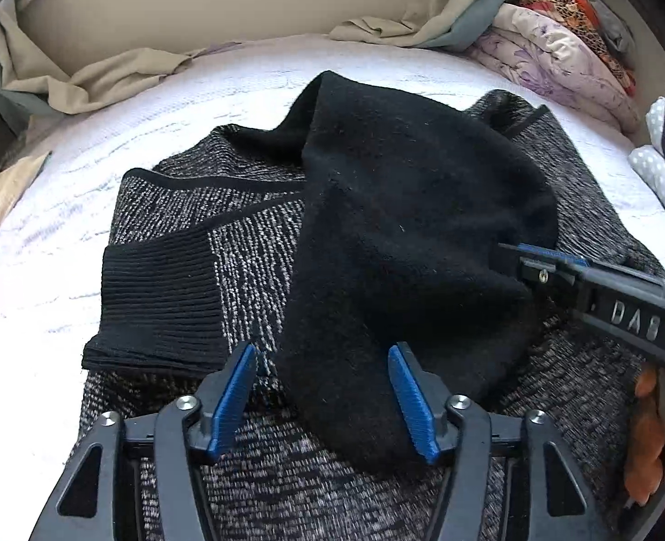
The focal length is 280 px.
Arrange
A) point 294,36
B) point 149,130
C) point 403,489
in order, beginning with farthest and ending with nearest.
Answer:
point 294,36
point 149,130
point 403,489

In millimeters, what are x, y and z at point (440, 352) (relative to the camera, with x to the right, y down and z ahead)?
(50, 37, 118)

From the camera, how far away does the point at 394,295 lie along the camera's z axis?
117 millimetres

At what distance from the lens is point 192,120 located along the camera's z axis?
27.1cm

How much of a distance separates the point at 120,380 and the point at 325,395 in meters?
0.10

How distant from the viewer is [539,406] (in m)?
0.10

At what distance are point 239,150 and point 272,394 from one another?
191 mm

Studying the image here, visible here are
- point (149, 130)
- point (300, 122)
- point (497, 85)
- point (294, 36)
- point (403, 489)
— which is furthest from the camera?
point (294, 36)

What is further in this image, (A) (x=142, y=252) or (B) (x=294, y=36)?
(B) (x=294, y=36)

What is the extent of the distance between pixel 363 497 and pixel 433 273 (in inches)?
3.96

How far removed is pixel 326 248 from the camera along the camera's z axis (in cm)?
12.6

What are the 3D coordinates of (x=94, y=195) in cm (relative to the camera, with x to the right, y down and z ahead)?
(-25.6, -8.4, 21.4)

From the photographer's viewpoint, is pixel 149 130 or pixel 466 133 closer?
pixel 466 133

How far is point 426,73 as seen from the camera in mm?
353

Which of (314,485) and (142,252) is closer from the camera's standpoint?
(314,485)

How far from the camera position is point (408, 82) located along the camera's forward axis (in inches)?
12.67

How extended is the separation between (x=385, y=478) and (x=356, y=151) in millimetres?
174

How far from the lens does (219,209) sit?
0.18 m

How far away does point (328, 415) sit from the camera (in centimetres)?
10.4

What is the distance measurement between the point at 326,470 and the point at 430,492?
47 mm

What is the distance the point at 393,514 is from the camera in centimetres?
8.1

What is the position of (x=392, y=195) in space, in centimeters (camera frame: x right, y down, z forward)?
(3.3, -4.1, 14.8)

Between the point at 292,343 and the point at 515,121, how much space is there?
28.7 centimetres
